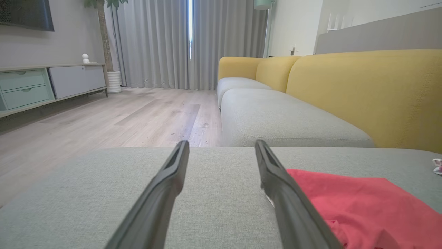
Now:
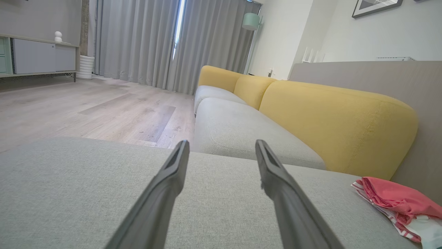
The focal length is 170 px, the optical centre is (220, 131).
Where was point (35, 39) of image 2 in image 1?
[67, 65]
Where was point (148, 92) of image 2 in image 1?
[173, 95]
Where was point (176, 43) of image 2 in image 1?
[190, 41]
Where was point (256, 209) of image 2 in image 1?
hidden
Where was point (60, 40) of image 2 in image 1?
[87, 61]
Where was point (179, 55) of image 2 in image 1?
[195, 53]
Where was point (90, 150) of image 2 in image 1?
[127, 159]
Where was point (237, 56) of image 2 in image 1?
[254, 41]
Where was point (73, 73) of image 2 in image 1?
[104, 89]
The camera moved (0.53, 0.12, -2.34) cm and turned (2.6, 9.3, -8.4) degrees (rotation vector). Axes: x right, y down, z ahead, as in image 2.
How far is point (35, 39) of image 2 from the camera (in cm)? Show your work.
In image 1: (67, 65)
Lens distortion: too large to triangulate
Estimated depth ≈ 153.8 cm
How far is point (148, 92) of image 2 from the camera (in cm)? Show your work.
In image 1: (173, 95)
Lens distortion: small
Corrected for the turn = (173, 95) rotated by (-2.6, -9.3, 8.4) degrees = (148, 92)
Parallax in x = 148 − 148 = 0 px, too small to triangulate
Estimated depth ≈ 278.8 cm
